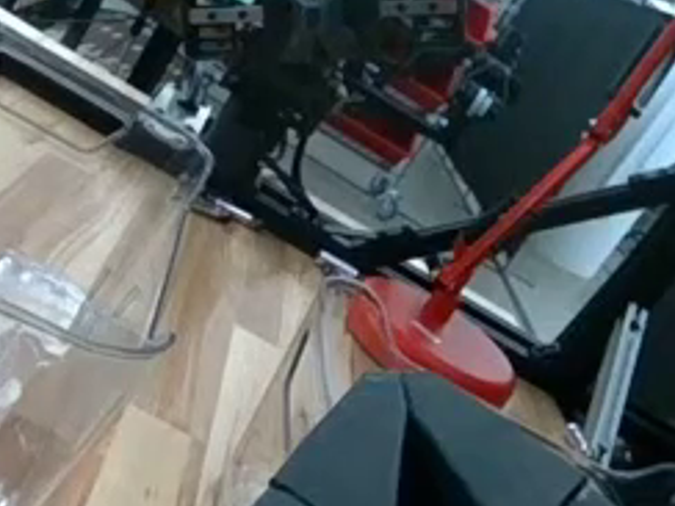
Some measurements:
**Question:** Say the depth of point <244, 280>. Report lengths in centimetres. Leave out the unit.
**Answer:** 64.5

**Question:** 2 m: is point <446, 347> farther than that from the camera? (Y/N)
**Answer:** N

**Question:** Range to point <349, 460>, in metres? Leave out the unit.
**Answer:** 0.079

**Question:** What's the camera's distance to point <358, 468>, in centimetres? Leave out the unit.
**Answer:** 7.7

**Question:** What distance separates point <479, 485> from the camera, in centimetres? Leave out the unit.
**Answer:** 7.5

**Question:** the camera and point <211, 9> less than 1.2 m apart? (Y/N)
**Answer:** Y

